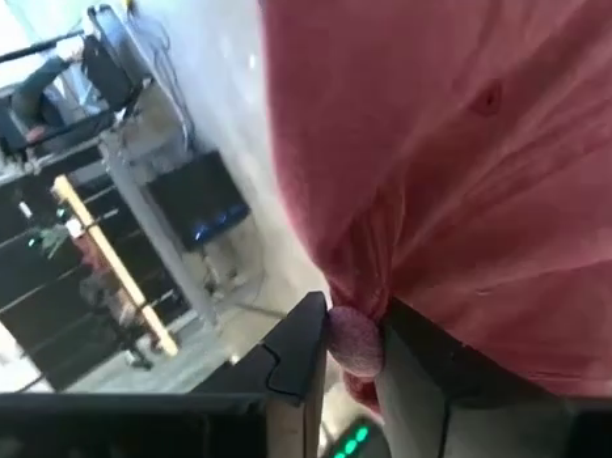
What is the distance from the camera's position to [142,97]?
114.39 inches

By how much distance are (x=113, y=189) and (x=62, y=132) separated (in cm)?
55.6

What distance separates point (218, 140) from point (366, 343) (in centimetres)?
252.6

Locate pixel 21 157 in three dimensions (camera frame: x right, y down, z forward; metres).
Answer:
(-1.725, -0.433, 2.581)

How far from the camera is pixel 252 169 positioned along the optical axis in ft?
7.85

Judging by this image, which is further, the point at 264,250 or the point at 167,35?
the point at 264,250

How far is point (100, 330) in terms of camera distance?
9.400 feet

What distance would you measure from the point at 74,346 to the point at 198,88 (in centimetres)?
188.8

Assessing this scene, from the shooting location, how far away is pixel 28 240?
2.70 meters

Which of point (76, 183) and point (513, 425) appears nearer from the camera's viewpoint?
point (513, 425)

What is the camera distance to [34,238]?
104.34 inches

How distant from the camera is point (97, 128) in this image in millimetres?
2935

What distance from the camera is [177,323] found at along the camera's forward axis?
9.016 feet

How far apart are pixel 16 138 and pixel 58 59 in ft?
2.32

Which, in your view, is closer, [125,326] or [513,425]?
[513,425]

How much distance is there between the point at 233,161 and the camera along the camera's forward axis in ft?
8.19

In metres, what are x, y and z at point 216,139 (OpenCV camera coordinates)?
(-0.522, -0.527, 2.506)

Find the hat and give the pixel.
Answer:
[480, 165]
